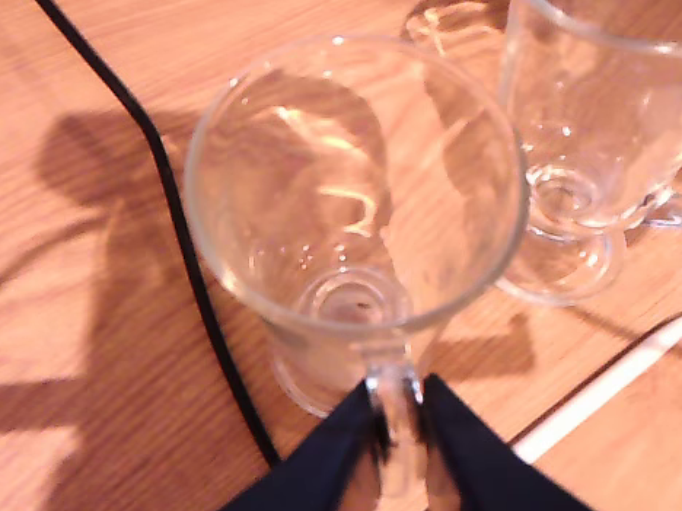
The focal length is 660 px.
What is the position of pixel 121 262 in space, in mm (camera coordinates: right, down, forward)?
(-72, 2, 222)

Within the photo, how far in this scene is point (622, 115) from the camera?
0.487ft

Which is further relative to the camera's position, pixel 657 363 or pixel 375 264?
pixel 657 363

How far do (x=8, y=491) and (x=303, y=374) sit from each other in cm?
9.1

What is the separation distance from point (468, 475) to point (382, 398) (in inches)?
1.14

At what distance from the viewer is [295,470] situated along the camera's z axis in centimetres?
9.4

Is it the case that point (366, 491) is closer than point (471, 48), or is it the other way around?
point (366, 491)

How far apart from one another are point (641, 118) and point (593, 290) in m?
0.115

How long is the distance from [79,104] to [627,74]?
0.587ft

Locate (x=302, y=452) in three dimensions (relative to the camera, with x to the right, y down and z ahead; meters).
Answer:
(-0.006, 0.030, 0.100)

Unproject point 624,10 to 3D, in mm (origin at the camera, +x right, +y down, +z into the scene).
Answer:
(78, -68, 178)

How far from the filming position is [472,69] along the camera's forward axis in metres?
0.266

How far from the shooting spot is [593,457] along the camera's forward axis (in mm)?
233

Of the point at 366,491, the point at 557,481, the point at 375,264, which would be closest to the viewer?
the point at 366,491

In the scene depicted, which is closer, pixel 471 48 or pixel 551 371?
pixel 551 371

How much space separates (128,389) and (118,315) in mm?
24

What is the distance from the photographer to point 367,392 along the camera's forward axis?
0.121 m

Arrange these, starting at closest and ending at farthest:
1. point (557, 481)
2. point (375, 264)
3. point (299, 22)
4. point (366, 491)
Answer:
point (366, 491), point (375, 264), point (557, 481), point (299, 22)

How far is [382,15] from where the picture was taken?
26.4cm

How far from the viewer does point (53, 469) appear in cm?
20.4

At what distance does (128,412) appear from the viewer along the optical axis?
21.1cm

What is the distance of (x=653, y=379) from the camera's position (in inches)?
9.62
